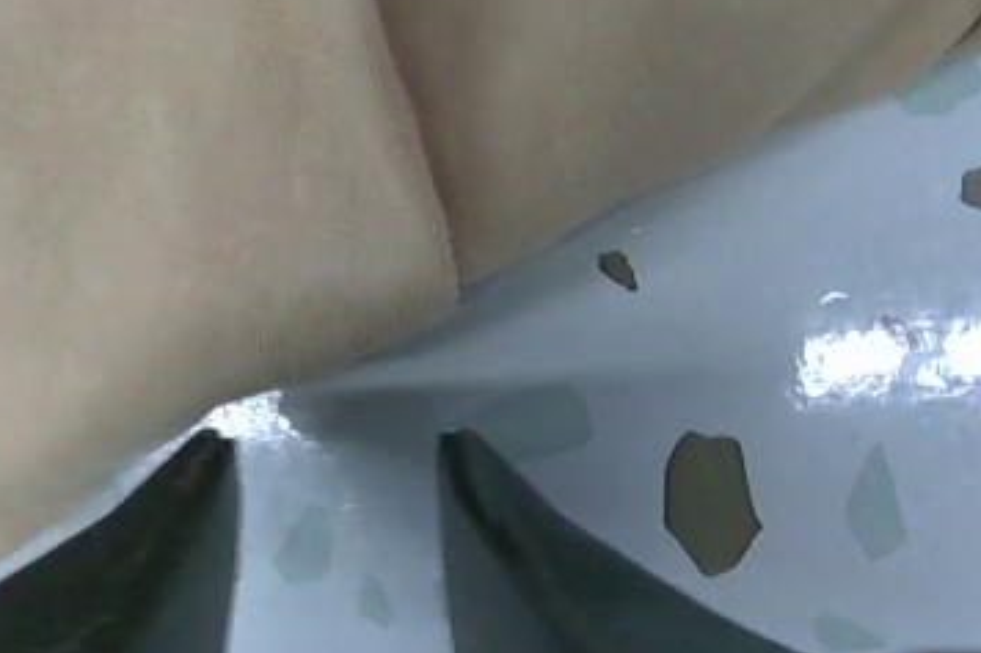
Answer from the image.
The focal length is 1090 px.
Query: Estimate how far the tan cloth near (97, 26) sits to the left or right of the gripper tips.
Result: Left by 1.1 in
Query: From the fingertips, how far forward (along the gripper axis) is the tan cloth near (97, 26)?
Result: Roughly 1.2 in
